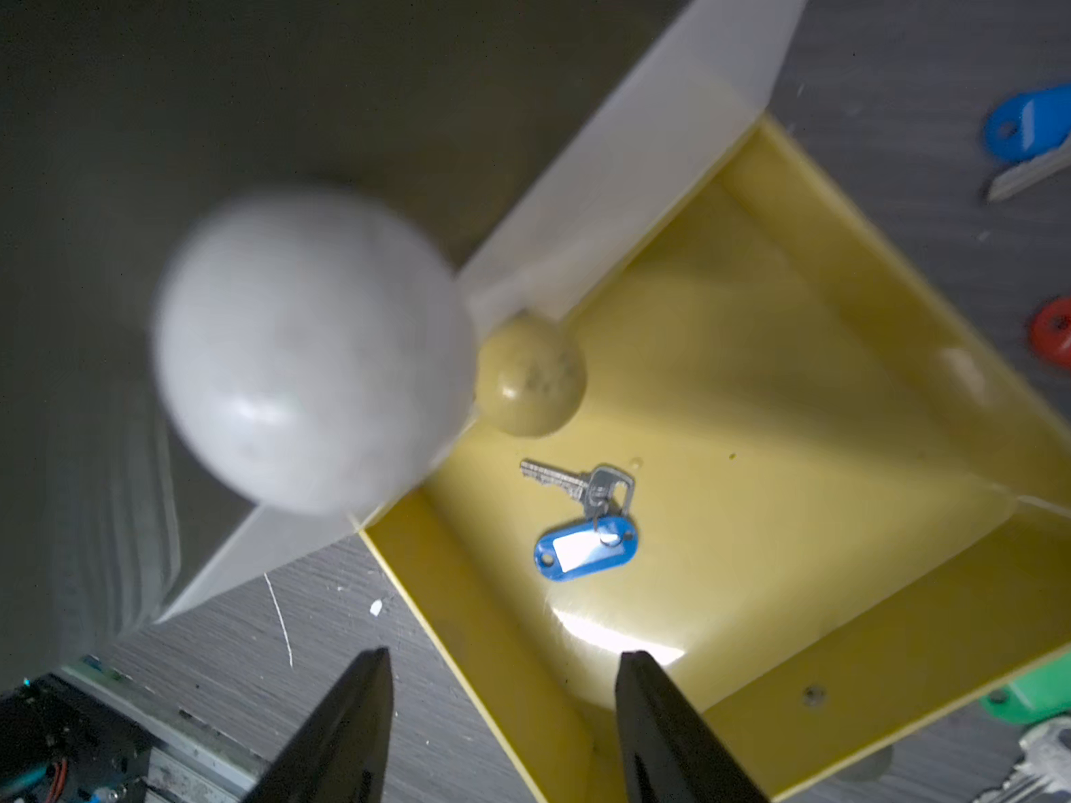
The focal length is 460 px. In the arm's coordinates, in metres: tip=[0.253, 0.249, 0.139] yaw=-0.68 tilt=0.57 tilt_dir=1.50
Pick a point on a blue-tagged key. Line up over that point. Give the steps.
Blue-tagged key: at (587, 548)
Going straight down, the gripper lands at: (608, 528)
Error right in the image ≈ -0.010 m
Error up in the image ≈ -0.010 m
Image right, in the arm's axes = (cos(yaw), sin(yaw)) = (cos(-0.68), sin(-0.68)) = (0.778, -0.629)
Image up, in the arm's axes = (-sin(yaw), cos(yaw)) = (0.629, 0.778)
Move = error right · image right + error up · image up = -0.010 · (0.778, -0.629) + (-0.010) · (0.629, 0.778) = (-0.014, -0.001) m
New position = tip + move = (0.253, 0.249) + (-0.014, -0.001) = (0.239, 0.248) m
Distance to move = √((-0.014)² + (-0.001)²) = 0.014 m
Lined up before the move (within 0.02 m)? 0.014 < 0.02, so yes
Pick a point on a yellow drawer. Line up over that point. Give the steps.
Yellow drawer: at (891, 536)
Going straight down, the gripper lands at: (608, 528)
Error right in the image ≈ 0.110 m
Error up in the image ≈ 0.005 m
Image right, in the arm's axes = (cos(yaw), sin(yaw)) = (cos(-0.68), sin(-0.68)) = (0.778, -0.629)
Image up, in the arm's axes = (-sin(yaw), cos(yaw)) = (0.629, 0.778)
Move = error right · image right + error up · image up = 0.110 · (0.778, -0.629) + 0.005 · (0.629, 0.778) = (0.089, -0.065) m
New position = tip + move = (0.253, 0.249) + (0.089, -0.065) = (0.342, 0.184) m
Distance to move = √(0.089² + (-0.065)²) = 0.110 m
Lined up before the move (within 0.02 m)? 0.110 ≥ 0.02, so no
